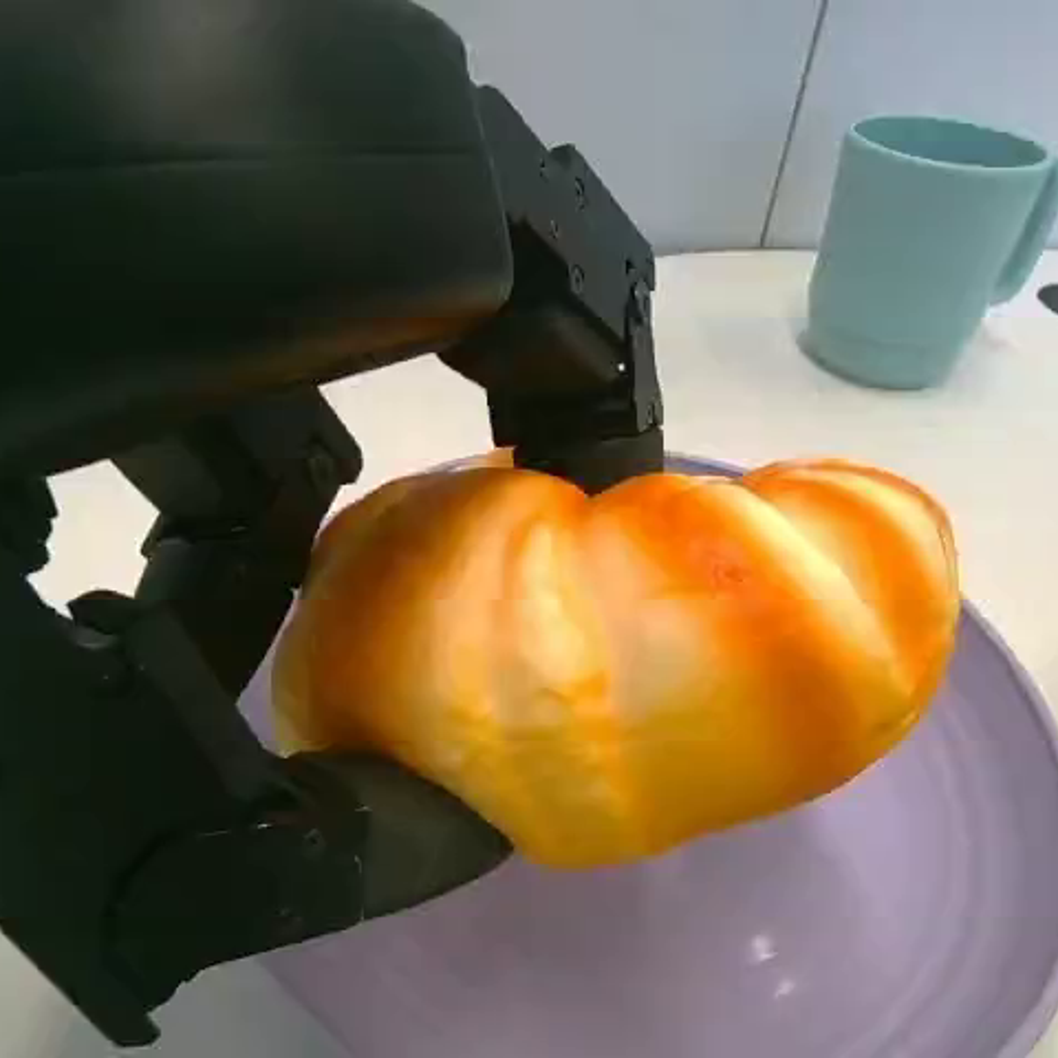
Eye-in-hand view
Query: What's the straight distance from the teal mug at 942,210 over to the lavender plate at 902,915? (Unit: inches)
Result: They're about 9.8 in apart.
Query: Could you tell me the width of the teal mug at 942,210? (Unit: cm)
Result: Around 8.6 cm across.
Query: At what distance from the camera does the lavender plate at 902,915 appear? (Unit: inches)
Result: 7.3 in from the camera.
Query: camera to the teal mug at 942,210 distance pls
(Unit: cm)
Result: 31.5 cm from the camera.
